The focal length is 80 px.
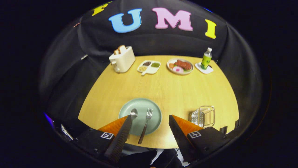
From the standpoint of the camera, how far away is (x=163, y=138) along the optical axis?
24.5 cm

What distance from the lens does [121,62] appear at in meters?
0.501

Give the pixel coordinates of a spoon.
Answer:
(134, 113)

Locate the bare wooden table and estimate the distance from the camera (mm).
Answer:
(162, 88), 426 mm

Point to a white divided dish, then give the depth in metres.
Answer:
[149, 67], 0.561 metres

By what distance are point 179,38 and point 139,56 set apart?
46.7 centimetres

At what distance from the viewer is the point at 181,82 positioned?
1.434ft

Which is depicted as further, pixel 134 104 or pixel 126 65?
pixel 126 65

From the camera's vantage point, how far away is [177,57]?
2.212 feet

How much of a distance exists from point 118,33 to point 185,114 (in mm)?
909

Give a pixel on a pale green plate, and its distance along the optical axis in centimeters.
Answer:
(156, 115), 31.4 centimeters

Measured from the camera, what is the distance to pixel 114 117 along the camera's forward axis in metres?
0.332

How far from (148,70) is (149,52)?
32.6 cm

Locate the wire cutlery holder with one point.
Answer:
(203, 116)

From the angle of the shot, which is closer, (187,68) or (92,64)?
(187,68)

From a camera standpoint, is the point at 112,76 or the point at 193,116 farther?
the point at 112,76

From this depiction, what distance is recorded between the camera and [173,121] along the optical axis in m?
0.115

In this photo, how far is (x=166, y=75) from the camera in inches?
19.59

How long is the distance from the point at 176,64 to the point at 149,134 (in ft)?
1.776

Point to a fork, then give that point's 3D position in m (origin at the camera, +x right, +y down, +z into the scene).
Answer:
(146,123), at (-0.019, 0.178, 0.289)

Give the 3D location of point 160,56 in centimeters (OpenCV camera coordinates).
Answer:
(10.0, -35.4, 71.2)

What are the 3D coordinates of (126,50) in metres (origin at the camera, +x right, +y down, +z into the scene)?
(-0.191, -0.332, 0.515)

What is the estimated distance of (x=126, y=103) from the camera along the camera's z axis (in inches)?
14.22
